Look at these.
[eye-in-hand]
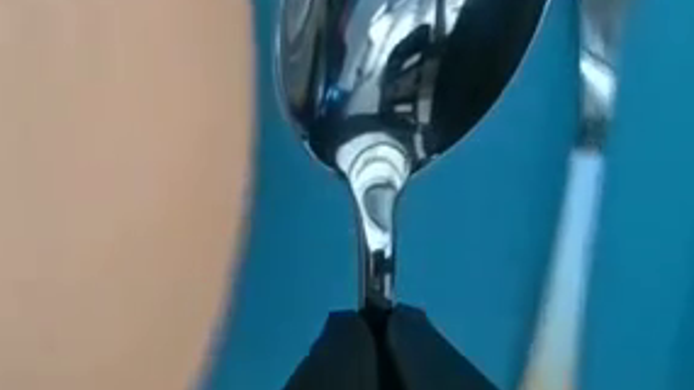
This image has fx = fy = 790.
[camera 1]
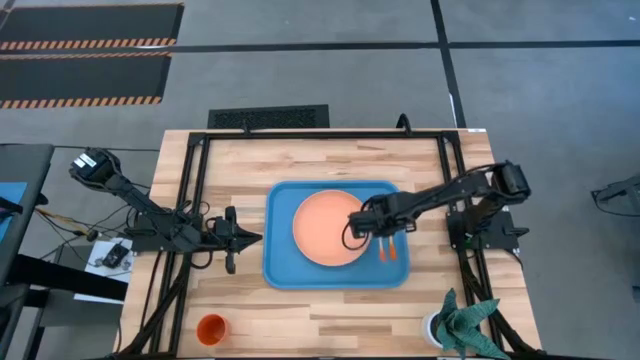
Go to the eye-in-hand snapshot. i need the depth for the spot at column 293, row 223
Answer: ~15.8 cm
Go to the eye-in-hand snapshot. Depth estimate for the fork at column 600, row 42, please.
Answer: ~15.5 cm
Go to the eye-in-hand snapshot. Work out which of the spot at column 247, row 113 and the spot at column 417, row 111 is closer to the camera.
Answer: the spot at column 417, row 111
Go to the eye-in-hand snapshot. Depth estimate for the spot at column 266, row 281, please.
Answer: ~16.0 cm
